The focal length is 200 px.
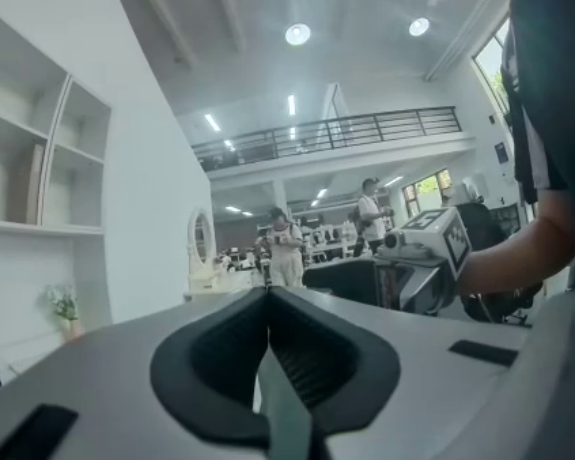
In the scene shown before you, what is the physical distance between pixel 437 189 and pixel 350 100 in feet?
12.424

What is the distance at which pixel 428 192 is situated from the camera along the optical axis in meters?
5.698

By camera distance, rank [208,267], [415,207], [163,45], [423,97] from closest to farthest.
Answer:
[208,267], [163,45], [423,97], [415,207]

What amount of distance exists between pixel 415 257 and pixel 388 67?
6.497m

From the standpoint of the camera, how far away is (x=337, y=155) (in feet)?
14.359

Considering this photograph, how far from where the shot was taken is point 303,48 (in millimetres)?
3707

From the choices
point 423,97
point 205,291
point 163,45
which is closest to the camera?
point 205,291

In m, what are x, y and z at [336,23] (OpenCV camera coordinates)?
(1.276, -4.475, 3.166)

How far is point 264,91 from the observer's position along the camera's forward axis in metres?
4.587

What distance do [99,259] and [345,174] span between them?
492.6 centimetres

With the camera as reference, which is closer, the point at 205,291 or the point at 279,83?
the point at 205,291

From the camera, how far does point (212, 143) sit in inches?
189.53

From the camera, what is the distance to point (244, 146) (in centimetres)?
487.7

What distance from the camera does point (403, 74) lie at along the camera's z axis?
4474mm

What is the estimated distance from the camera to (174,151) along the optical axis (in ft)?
5.734

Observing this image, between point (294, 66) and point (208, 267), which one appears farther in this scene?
point (294, 66)

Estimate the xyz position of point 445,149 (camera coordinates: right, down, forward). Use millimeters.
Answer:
(3993, -1818, 4277)

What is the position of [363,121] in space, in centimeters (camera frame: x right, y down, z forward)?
(195.4, -258.9, 452.4)

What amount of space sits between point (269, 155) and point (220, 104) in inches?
79.29

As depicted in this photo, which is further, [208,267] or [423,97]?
[423,97]

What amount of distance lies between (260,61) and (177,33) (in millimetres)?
2114

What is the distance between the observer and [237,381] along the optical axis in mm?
82

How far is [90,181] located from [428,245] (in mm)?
1174
